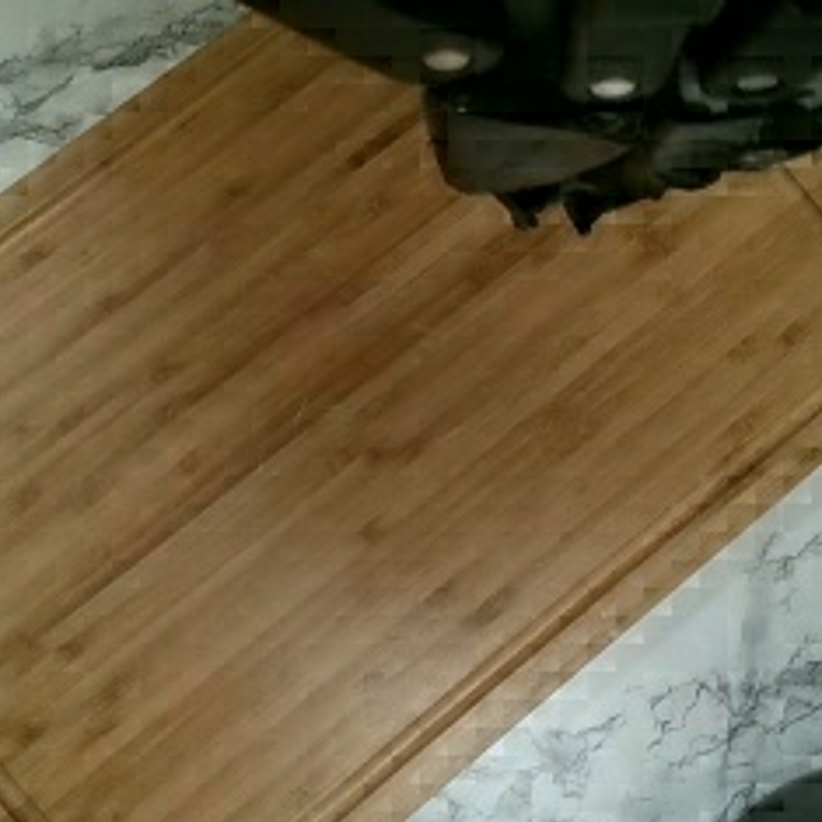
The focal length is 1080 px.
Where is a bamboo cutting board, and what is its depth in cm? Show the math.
Location: (309, 473)
Endpoints: (112, 114), (546, 693)
Size in the image = √((546 - 112)² + (693 - 114)²) = 724 px
Physical size ≈ 29.4 cm
Distance from the camera = focal length × physical size / size in the image = 1080 × 29.4 / 724 = 43.9 cm
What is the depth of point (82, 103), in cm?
47.4
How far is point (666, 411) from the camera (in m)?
0.419
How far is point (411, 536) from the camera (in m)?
0.414
